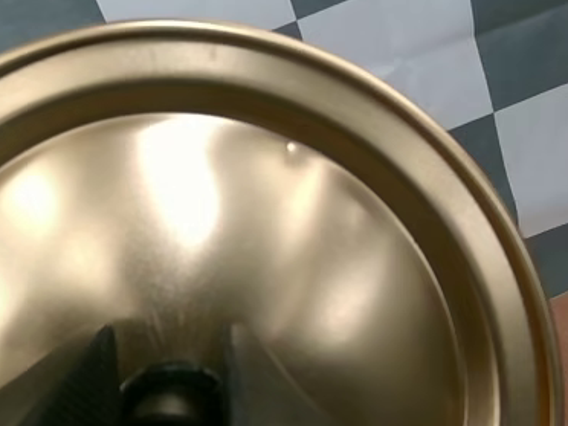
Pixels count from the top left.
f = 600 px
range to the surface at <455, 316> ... 15 centimeters
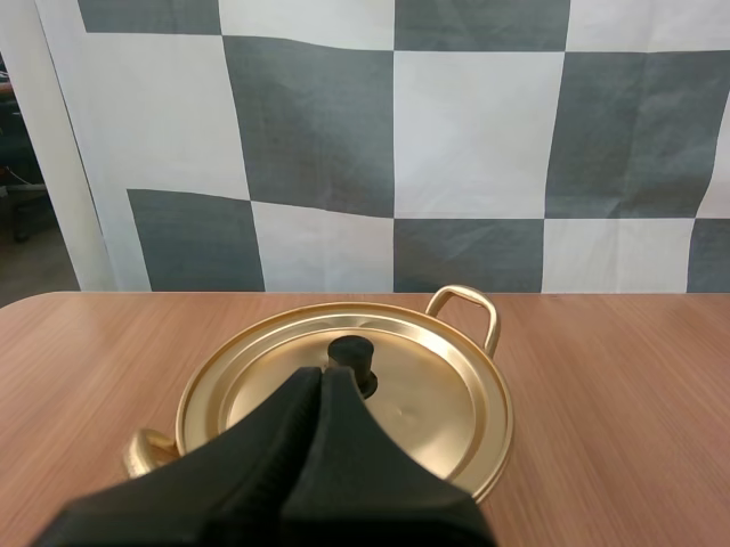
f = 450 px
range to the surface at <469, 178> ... 44 centimeters
